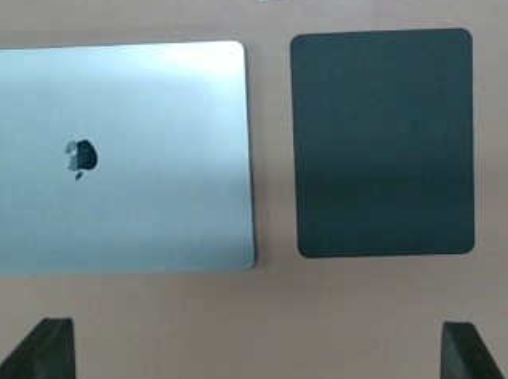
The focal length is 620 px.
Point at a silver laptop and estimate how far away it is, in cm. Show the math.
Location: (80, 159)
Endpoints: (81, 48), (90, 270)
Size in the image = √((90 − 81)² + (270 − 48)²) = 222 px
Real size ≈ 20.7 cm
Depth = focal length × real size / size in the image = 620 × 20.7 / 222 = 57.8 cm
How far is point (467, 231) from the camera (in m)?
0.57
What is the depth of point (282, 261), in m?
0.58
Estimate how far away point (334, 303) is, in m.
0.58
